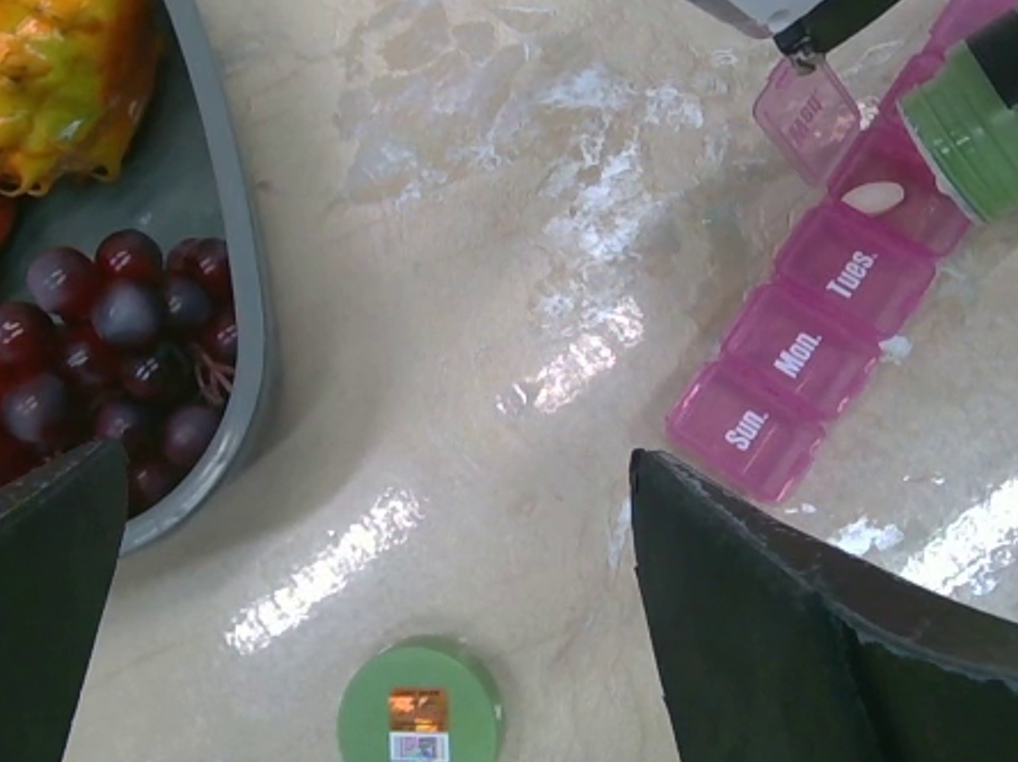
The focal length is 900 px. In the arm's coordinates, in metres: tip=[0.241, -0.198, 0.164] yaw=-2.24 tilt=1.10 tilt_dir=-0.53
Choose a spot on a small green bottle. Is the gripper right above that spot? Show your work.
Small green bottle: pixel (991, 127)
Spot straight below the gripper: (513, 501)
Offset right in the picture ≈ 0.129 m
Offset up in the picture ≈ 0.085 m
Picture right, in the arm's axes = (cos(yaw), sin(yaw)) = (cos(-2.24), sin(-2.24)) = (-0.620, -0.784)
Picture up, in the arm's axes = (-sin(yaw), cos(yaw)) = (0.784, -0.620)
Move = offset right × picture right + offset up × picture up = 0.129 × (-0.620, -0.784) + 0.085 × (0.784, -0.620) = (-0.013, -0.154) m
New position = tip + move = (0.241, -0.198) + (-0.013, -0.154) = (0.228, -0.352) m
Length of the move = √((-0.013)² + (-0.154)²) = 0.155 m
Lined up (within 0.02 m)? 0.155 ≥ 0.02, so no
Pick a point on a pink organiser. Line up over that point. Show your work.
Pink organiser: pixel (854, 275)
Spot straight below the gripper: (513, 501)
Offset right in the picture ≈ 0.104 m
Offset up in the picture ≈ 0.063 m
Picture right, in the arm's axes = (cos(yaw), sin(yaw)) = (cos(-2.24), sin(-2.24)) = (-0.620, -0.784)
Picture up, in the arm's axes = (-sin(yaw), cos(yaw)) = (0.784, -0.620)
Move = offset right × picture right + offset up × picture up = 0.104 × (-0.620, -0.784) + 0.063 × (0.784, -0.620) = (-0.015, -0.121) m
New position = tip + move = (0.241, -0.198) + (-0.015, -0.121) = (0.226, -0.319) m
Length of the move = √((-0.015)² + (-0.121)²) = 0.122 m
Lined up already (within 0.02 m)? 0.122 ≥ 0.02, so no
